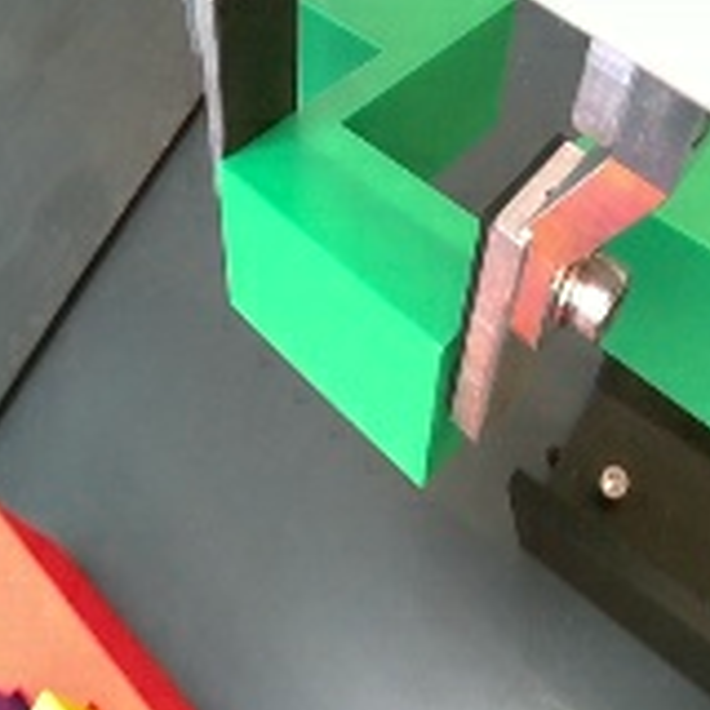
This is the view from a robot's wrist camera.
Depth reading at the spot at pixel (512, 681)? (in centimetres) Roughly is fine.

26 cm.

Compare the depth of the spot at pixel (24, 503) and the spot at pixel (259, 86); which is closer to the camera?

Closer: the spot at pixel (259, 86)

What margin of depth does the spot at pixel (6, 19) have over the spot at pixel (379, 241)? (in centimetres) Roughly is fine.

The spot at pixel (6, 19) is 24 cm farther back.

